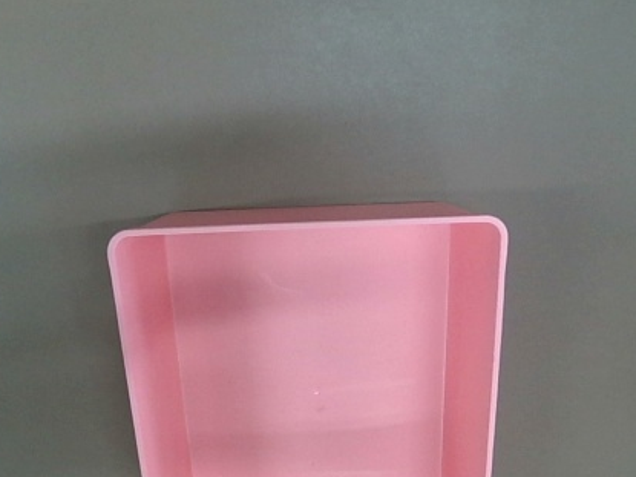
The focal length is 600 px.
i need the depth for the point at (218, 279)
Measure in inches. Tell me briefly.
About 18 inches from the camera.
depth from camera for the point at (432, 310)
Measure in inches. Tell me briefly.
19 inches or so.
Along the viewing direction, how far away is the point at (103, 315) (inches)? Tell me briefly.
Roughly 18 inches.
Can you tell how far the point at (86, 359) is from the camera (inches)? Answer in a sentence.
Its depth is about 19 inches.
How far from the camera would you say the point at (34, 398) is (inches)? Tell me briefly.
Looks like 19 inches.
Next, the distance between the point at (103, 315) and the point at (203, 175). Measure in inches. Tell me briefly.
About 5 inches.
What's the depth of the point at (203, 175) in this frame (inches)? Answer in a sentence.
It's roughly 17 inches from the lens.
